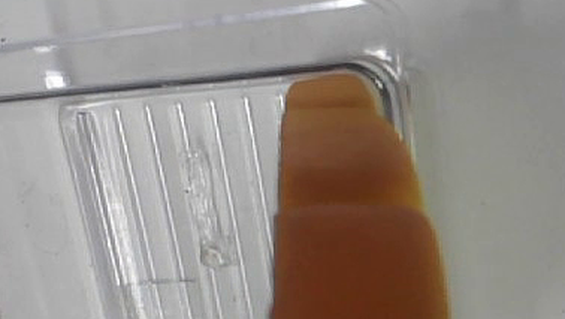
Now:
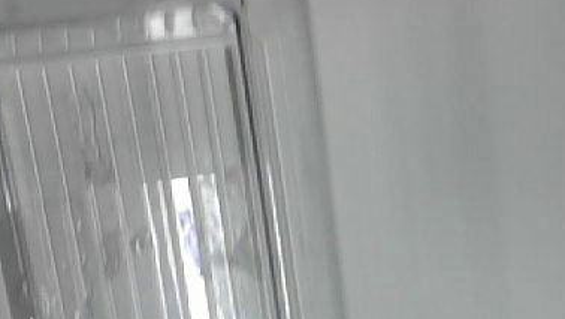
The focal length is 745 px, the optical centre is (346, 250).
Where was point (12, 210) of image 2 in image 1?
[122, 285]
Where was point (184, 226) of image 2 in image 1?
out of view
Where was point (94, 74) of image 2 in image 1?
[210, 119]
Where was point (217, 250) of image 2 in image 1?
out of view
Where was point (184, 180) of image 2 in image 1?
hidden
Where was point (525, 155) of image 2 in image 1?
out of view
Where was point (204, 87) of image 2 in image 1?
hidden
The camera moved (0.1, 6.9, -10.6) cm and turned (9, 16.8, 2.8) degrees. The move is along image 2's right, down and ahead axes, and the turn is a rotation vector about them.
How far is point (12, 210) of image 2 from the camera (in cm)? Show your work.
Same point in image 1: (122, 285)
Lens distortion: small
With the camera's turn undone = (122, 285) rotated by (-9, -16.8, -2.8) degrees = (-152, 438)
Disparity in y = 438 - 210 = 228 px
Pixels from centre = 438 - 250 = 188 px
Depth = (focal length × move down - pixels from centre × move ahead) / disparity = (745 × 6.9 - 188 × (-10.6)) / 228 = (5140.5 - (-1992.8)) / 228 = 7133.3 / 228 = 31.3 cm
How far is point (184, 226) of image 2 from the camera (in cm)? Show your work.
Same point in image 1: out of view, so can't triangulate
Depth by eye ≈ 31.0 cm
